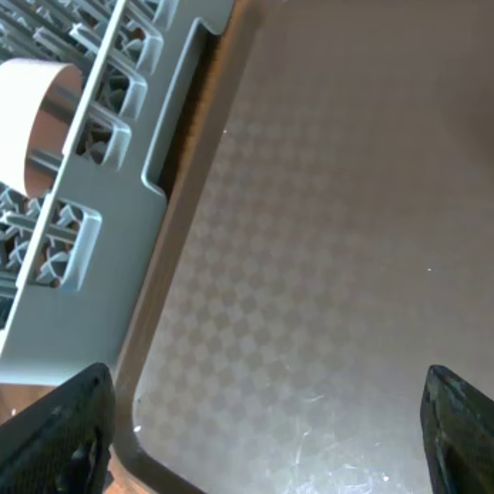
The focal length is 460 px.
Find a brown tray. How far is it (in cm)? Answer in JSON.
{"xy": [413, 221], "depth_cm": 28.7}
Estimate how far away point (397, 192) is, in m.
0.296
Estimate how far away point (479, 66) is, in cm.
29.1
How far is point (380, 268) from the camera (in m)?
0.289
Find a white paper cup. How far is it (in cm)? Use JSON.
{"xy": [17, 128], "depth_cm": 33.8}
